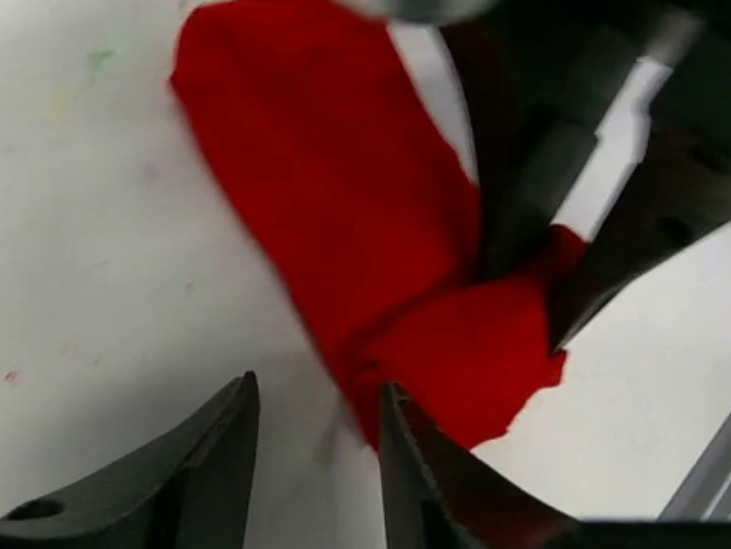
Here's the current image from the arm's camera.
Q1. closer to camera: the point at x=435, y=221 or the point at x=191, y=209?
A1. the point at x=191, y=209

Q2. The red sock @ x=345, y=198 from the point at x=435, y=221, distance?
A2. 2.9 cm

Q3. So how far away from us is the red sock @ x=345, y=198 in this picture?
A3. 18.0 cm

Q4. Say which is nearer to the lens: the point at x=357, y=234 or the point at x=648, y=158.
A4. the point at x=648, y=158

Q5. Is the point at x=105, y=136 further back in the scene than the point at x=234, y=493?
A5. yes

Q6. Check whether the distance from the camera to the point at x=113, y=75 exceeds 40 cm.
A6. no

